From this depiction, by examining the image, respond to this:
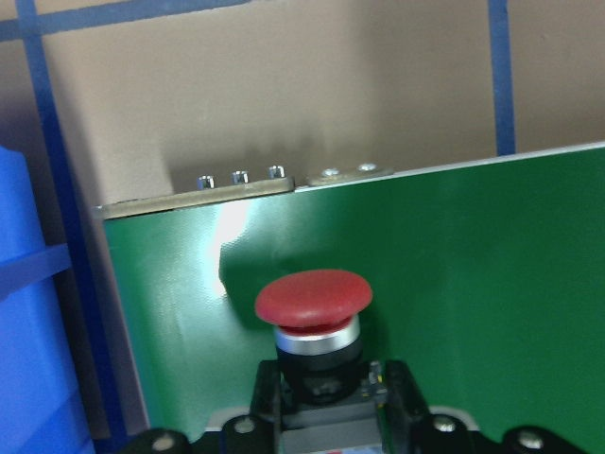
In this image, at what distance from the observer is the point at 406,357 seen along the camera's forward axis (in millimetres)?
181

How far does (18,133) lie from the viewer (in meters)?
0.23

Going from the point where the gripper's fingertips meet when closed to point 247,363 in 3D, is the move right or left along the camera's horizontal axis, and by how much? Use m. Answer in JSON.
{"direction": "left", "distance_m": 0.036}

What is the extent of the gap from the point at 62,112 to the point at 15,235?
6.9 centimetres

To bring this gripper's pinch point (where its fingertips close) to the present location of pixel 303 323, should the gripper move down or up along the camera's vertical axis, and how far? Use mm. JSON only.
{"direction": "up", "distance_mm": 27}

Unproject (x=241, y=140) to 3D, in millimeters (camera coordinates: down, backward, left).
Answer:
(-47, -235, 34)

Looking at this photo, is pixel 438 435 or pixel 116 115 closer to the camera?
pixel 438 435

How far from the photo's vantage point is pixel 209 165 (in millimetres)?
237

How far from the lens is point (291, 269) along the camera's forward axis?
17.5 centimetres

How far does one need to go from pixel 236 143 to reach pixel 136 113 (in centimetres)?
5.5

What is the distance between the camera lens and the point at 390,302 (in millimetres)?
177

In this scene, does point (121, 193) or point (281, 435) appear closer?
point (281, 435)

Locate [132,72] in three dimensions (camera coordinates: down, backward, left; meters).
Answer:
(-0.082, -0.230, 0.090)

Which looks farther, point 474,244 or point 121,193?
point 121,193

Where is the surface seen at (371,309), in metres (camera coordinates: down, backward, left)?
(0.033, -0.178, -0.027)

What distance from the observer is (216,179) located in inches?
9.39

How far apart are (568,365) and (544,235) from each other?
56mm

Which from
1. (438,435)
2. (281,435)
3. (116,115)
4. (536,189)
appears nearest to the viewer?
(438,435)

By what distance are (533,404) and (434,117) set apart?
0.14 m

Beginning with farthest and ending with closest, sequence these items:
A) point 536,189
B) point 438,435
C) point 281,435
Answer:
point 536,189 → point 281,435 → point 438,435

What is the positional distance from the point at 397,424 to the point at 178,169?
16.9cm

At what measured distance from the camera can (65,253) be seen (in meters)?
0.24

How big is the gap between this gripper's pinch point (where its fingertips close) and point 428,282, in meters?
0.05

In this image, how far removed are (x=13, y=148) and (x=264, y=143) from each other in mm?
136

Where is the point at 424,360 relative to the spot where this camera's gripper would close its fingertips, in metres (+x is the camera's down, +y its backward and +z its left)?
(-0.003, -0.021, -0.037)

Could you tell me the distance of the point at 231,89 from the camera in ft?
0.76

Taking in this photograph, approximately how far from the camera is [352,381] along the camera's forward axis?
0.15 metres
